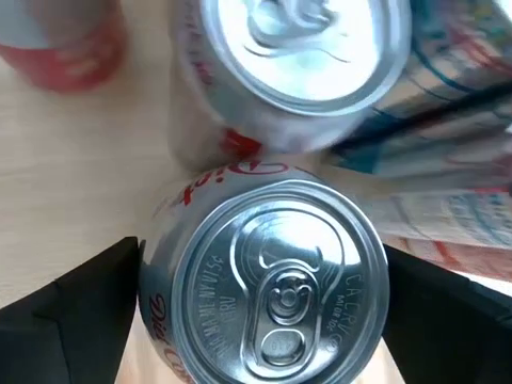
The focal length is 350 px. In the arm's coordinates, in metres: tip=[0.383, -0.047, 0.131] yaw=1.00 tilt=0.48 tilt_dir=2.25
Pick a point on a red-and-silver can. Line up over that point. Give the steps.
Red-and-silver can: pixel (59, 37)
Where the gripper would land: (258, 250)
Offset right in the picture: about -0.070 m
Offset up in the picture: about 0.077 m
Picture right, in the arm's axes = (cos(yaw), sin(yaw)) = (cos(1.00), sin(1.00)) = (0.540, 0.841)
Picture up, in the arm's axes = (-sin(yaw), cos(yaw)) = (-0.841, 0.540)
Move = offset right * picture right + offset up * picture up = -0.070 * (0.540, 0.841) + 0.077 * (-0.841, 0.540) = (-0.103, -0.017) m
Goal = tip + move = (0.383, -0.047) + (-0.103, -0.017) = (0.280, -0.064) m
Distance to move = sqrt((-0.103)^2 + (-0.017)^2) = 0.104 m
Already lined up (within 0.02 m)? 0.104 >= 0.02, so no
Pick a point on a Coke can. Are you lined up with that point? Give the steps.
Coke can: pixel (265, 289)
Where the gripper would land: (258, 250)
Offset right in the picture: about -0.006 m, after correcting for the viewing angle (in raw pixels, the point is right of the landing spot)
Offset up in the picture: about -0.007 m
Picture right, in the arm's axes = (cos(yaw), sin(yaw)) = (cos(1.00), sin(1.00)) = (0.540, 0.841)
Picture up, in the arm's axes = (-sin(yaw), cos(yaw)) = (-0.841, 0.540)
Move = offset right * picture right + offset up * picture up = -0.006 * (0.540, 0.841) + (-0.007) * (-0.841, 0.540) = (0.003, -0.009) m
Goal = tip + move = (0.383, -0.047) + (0.003, -0.009) = (0.386, -0.056) m
Distance to move = sqrt(0.003^2 + (-0.009)^2) = 0.009 m
Lined up (within 0.02 m)? 0.009 < 0.02, so yes
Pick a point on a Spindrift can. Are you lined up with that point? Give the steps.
Spindrift can: pixel (485, 41)
Where the gripper would land: (258, 250)
Offset right in the picture: about 0.053 m
Offset up in the picture: about 0.056 m
Picture right, in the arm's axes = (cos(yaw), sin(yaw)) = (cos(1.00), sin(1.00)) = (0.540, 0.841)
Picture up, in the arm's axes = (-sin(yaw), cos(yaw)) = (-0.841, 0.540)
Move = offset right * picture right + offset up * picture up = 0.053 * (0.540, 0.841) + 0.056 * (-0.841, 0.540) = (-0.018, 0.075) m
Goal = tip + move = (0.383, -0.047) + (-0.018, 0.075) = (0.365, 0.028) m
Distance to move = sqrt((-0.018)^2 + 0.075^2) = 0.077 m
Lined up (within 0.02 m)? 0.077 >= 0.02, so no
